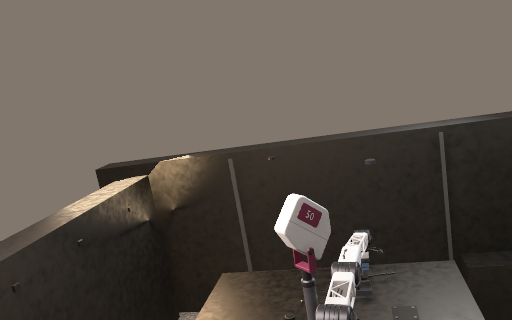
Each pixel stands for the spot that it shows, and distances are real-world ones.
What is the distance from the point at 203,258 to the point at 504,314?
263.8 centimetres

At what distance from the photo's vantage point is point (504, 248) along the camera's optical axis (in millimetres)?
3560

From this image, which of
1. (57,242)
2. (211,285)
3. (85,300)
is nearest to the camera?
(57,242)

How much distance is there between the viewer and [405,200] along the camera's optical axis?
143.35 inches

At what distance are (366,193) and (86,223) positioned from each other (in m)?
2.28

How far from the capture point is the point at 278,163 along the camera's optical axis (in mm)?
3803

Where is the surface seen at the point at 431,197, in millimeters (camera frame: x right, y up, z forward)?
(1484, -317, 3590)

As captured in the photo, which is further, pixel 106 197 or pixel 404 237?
pixel 404 237

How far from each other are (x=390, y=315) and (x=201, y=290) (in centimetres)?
229.5

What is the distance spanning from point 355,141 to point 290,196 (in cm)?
207.3

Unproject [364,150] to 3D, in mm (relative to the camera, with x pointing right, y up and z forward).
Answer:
(924, 81, 3617)

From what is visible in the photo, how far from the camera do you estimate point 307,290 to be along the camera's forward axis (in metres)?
1.74

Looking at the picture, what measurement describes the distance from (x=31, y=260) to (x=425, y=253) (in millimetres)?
3064

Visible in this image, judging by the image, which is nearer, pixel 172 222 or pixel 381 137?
pixel 381 137

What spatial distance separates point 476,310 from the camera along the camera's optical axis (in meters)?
2.36

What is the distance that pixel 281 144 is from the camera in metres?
3.84

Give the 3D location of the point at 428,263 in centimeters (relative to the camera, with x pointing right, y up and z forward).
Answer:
(120.2, -72.1, 295.8)

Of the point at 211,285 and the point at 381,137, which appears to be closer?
the point at 381,137

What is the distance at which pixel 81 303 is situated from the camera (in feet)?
9.53

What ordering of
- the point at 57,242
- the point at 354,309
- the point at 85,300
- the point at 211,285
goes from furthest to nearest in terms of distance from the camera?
1. the point at 211,285
2. the point at 85,300
3. the point at 57,242
4. the point at 354,309

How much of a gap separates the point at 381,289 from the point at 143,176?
2.35 meters

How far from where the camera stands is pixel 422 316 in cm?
239.1

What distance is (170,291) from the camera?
417.3 cm
